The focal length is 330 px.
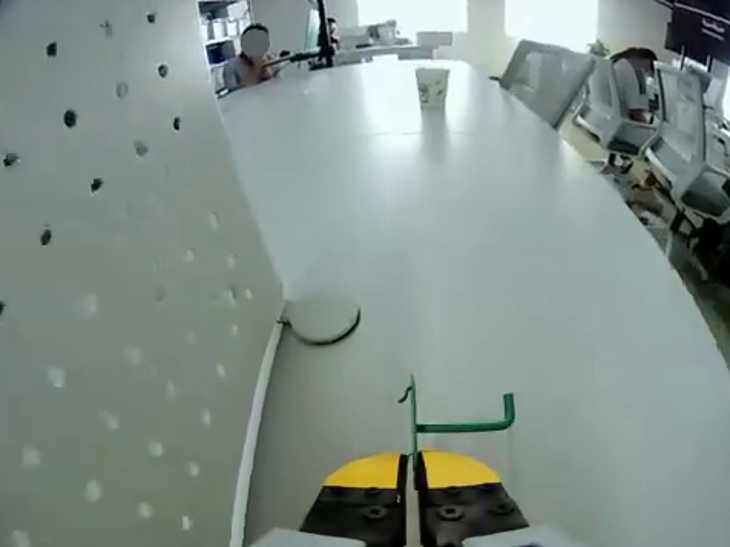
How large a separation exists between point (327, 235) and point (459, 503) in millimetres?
261

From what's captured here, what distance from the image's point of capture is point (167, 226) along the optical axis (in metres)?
0.11

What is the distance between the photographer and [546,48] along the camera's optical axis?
583 millimetres

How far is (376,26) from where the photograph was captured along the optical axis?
2.74 metres

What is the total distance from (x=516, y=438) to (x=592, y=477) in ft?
0.17

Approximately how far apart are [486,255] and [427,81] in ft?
1.56

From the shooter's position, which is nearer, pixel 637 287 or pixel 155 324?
pixel 155 324

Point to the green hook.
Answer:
(465, 426)

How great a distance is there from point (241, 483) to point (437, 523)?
132mm

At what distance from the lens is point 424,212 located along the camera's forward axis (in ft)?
1.01

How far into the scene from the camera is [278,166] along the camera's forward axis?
17.73 inches

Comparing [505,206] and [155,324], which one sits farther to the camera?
[505,206]

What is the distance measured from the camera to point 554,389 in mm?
159

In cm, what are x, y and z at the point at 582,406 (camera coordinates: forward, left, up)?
(14.6, -12.5, -7.7)

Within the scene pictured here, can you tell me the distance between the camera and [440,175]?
1.184 feet

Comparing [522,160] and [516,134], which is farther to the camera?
[516,134]

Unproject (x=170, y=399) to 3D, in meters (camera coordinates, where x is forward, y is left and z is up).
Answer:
(0.106, 0.080, -0.047)

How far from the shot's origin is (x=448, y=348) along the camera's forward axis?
19.4 cm
